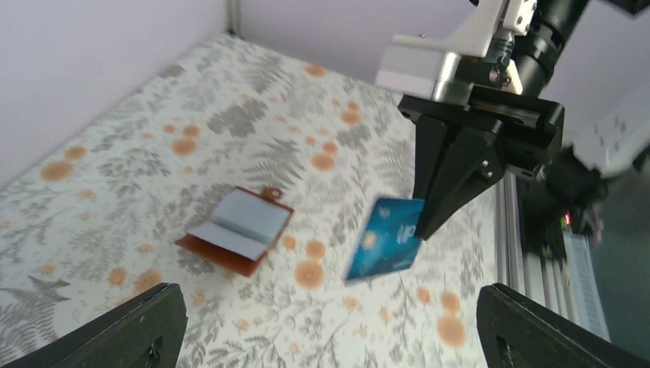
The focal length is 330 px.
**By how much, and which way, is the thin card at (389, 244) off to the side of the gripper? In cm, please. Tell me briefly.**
Close to 3.5 cm right.

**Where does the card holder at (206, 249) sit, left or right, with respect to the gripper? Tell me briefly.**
Confirmed: left.

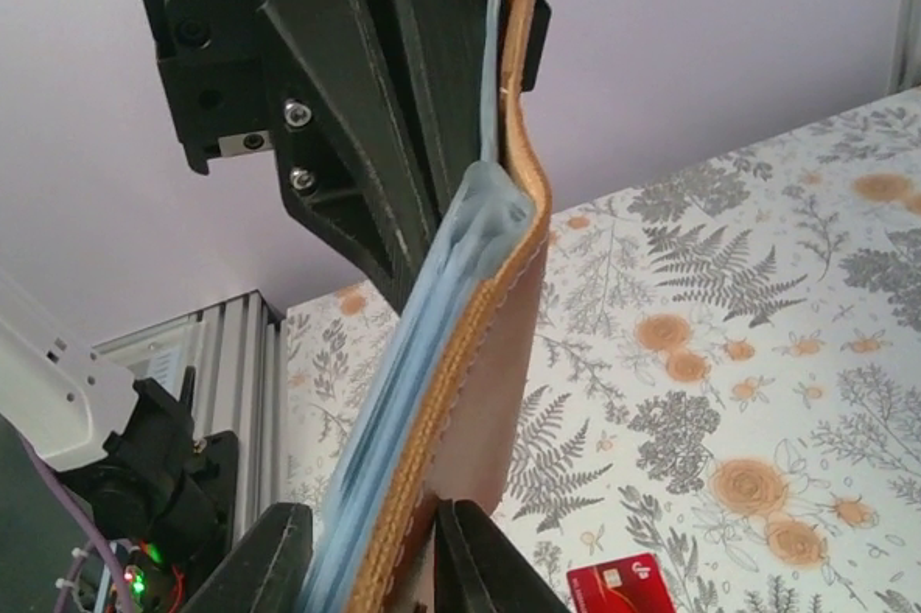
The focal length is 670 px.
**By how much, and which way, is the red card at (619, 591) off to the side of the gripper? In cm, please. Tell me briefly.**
Close to 14.3 cm right.

